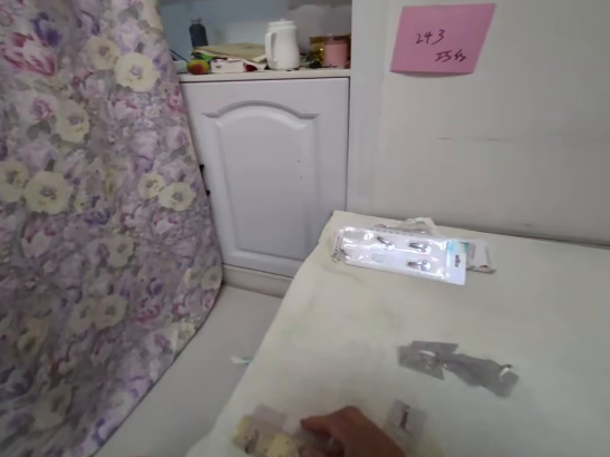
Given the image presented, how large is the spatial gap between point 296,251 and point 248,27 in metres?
0.95

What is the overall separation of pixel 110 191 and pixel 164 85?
329 millimetres

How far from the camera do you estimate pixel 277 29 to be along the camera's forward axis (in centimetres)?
67.8

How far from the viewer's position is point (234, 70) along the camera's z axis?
743 mm

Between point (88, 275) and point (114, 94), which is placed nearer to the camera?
point (114, 94)

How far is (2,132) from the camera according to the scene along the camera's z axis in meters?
0.47

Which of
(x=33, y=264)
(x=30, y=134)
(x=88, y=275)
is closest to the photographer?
(x=30, y=134)

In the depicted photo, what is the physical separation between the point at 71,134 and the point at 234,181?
44.5 centimetres

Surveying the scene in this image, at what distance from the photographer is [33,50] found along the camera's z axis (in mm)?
451

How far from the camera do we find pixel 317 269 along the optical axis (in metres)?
0.70

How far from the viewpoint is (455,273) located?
694 mm

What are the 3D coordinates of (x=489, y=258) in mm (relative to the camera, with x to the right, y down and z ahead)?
(330, 64, 747)

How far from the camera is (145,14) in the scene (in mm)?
575

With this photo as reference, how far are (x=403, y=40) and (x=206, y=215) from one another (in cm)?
72.6

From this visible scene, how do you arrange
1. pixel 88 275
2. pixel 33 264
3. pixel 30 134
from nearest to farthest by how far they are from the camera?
pixel 30 134 < pixel 33 264 < pixel 88 275

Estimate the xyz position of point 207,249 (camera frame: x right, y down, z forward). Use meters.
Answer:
(-0.291, 0.082, 1.086)

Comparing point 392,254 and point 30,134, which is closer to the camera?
point 30,134

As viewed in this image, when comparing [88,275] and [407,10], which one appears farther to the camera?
[88,275]

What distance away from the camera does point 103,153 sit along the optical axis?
2.237 ft

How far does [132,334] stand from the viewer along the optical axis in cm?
94.6

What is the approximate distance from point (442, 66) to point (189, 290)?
98.3 centimetres

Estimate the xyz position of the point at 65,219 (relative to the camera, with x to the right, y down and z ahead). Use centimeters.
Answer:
(-45.1, -1.7, 64.2)

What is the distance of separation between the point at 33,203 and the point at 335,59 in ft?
2.33
